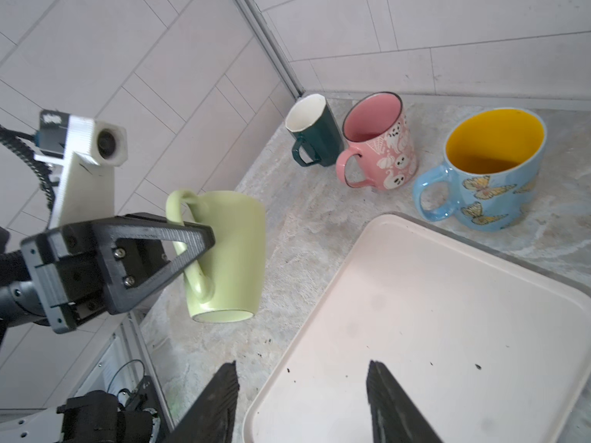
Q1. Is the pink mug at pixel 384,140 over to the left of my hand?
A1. no

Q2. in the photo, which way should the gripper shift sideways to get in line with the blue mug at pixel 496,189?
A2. right

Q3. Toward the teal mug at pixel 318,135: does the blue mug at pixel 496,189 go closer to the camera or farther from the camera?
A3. farther

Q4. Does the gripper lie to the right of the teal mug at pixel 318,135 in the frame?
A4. no

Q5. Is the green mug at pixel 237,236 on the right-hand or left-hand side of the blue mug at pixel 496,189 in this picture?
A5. left

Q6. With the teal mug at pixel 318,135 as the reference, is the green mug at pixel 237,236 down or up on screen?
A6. down

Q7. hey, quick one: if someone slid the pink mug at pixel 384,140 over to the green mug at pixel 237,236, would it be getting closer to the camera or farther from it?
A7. closer

